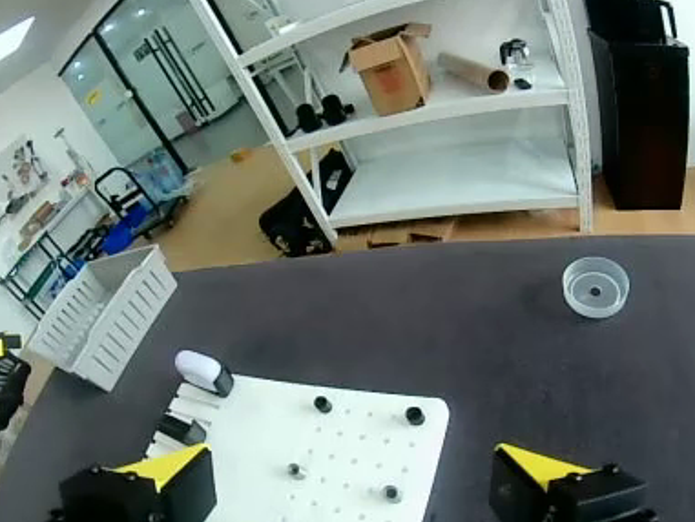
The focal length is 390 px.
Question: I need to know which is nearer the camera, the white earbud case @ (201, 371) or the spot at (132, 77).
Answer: It looks like the white earbud case @ (201, 371) is nearer.

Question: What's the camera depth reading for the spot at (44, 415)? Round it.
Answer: I'd estimate 51 cm.

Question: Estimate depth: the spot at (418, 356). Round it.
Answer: 31 cm, roughly.

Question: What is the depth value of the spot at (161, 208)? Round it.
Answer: I'd say 315 cm.

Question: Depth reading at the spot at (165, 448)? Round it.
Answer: Roughly 34 cm from the viewpoint.

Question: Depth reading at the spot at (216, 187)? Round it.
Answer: The depth is 342 cm.

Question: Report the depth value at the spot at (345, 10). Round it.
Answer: About 104 cm.

